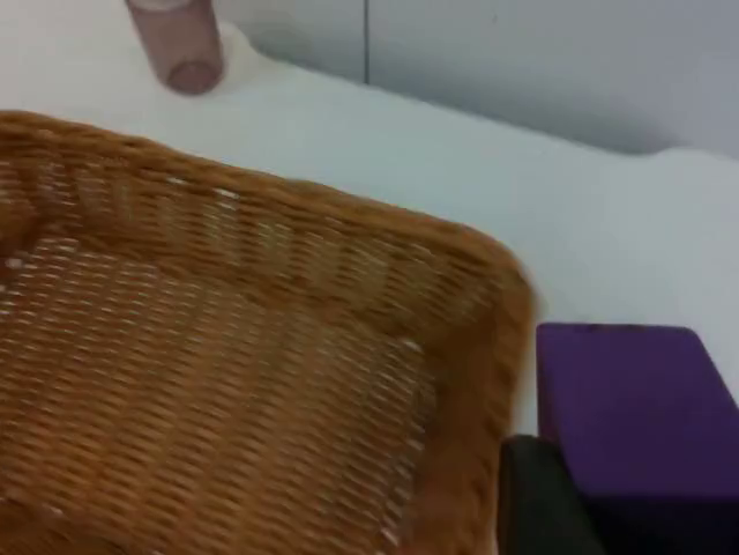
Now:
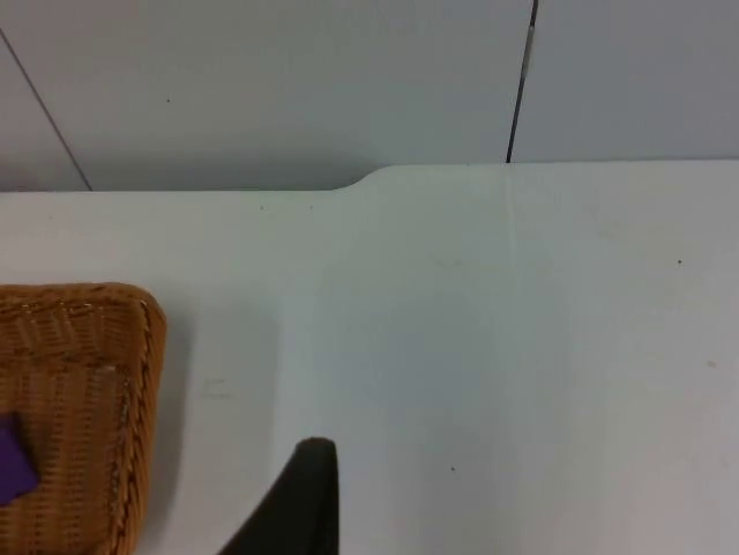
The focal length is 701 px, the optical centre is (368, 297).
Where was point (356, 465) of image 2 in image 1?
hidden
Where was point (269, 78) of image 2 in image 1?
[615, 17]
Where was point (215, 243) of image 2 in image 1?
[487, 172]
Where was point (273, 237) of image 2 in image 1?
[547, 183]
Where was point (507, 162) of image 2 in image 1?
out of view
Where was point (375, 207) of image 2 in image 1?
[663, 183]
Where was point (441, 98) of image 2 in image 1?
out of view
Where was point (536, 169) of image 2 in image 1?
out of view
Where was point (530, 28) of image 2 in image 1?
out of view
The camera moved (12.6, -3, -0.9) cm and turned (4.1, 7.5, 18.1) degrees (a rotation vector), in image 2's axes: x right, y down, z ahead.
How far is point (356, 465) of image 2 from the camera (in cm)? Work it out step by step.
Same point in image 1: hidden, so can't triangulate
Estimated depth ≈ 49.4 cm
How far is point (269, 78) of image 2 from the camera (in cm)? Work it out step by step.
Same point in image 1: (615, 17)
Lens distortion: small
Corrected for the turn = (615, 17) rotated by (-4.1, -7.5, -18.1) degrees = (427, 35)
Shift in x = 427 - 269 = 158 px
Pixels from centre = 427 - 368 = 59 px
Depth = (focal length · move right - pixels from centre · move ahead) / shift = (701 · 12.6 - 59 · (-0.9)) / 158 = (8832.6 - (-53.1)) / 158 = 8885.7 / 158 = 56.2 cm
